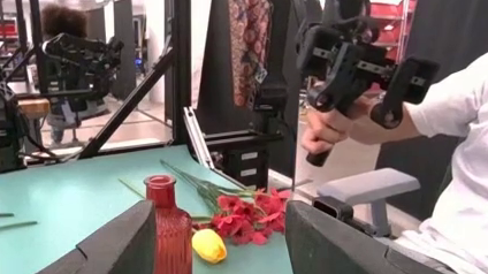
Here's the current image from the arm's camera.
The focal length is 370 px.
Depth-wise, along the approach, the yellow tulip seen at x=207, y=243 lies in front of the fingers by 278 millimetres.
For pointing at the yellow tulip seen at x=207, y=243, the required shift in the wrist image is down.
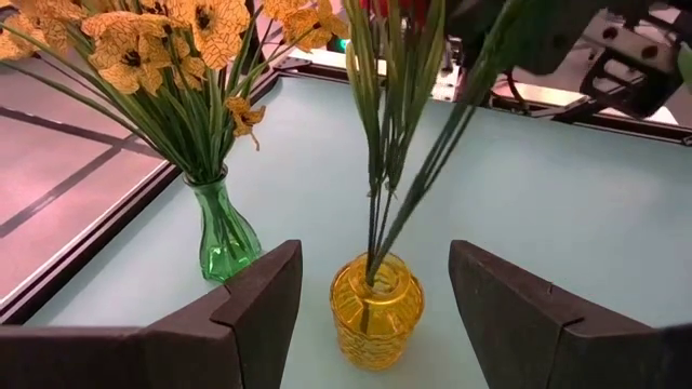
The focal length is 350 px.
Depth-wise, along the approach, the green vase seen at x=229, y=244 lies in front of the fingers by 204 millimetres.
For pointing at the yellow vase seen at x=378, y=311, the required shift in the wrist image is down.
